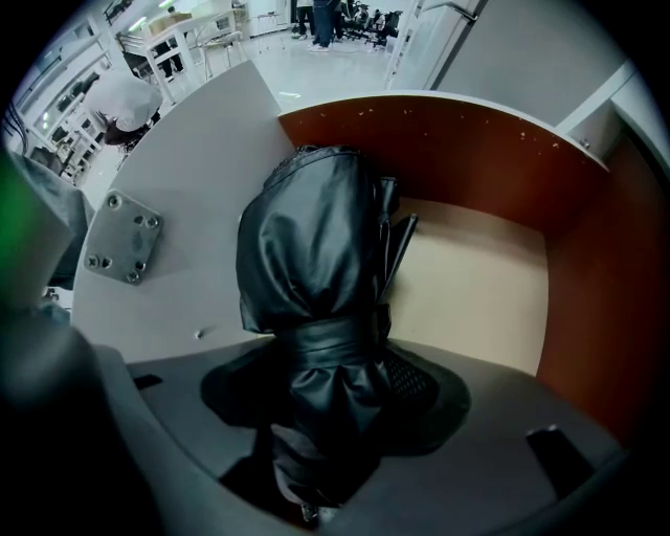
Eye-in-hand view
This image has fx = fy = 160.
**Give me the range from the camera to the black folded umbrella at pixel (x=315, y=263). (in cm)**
That's 8.5 cm.

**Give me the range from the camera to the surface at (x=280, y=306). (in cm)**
That's 8.6 cm.

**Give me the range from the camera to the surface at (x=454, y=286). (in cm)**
That's 11.0 cm.

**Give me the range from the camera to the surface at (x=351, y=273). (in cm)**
That's 8.4 cm.

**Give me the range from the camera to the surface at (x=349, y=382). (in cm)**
That's 7.8 cm.

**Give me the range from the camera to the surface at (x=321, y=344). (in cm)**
That's 8.3 cm.

